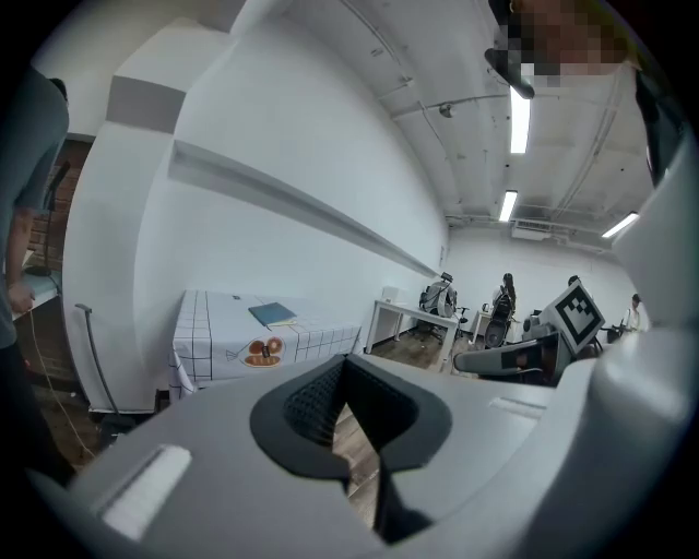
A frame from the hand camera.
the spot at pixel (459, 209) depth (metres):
3.19
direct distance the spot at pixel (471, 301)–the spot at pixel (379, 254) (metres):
3.48
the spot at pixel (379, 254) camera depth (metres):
1.87
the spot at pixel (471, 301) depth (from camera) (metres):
3.65
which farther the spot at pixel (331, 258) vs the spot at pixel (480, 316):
spot at pixel (480, 316)
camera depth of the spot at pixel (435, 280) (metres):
3.81
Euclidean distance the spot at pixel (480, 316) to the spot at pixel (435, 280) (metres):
1.35
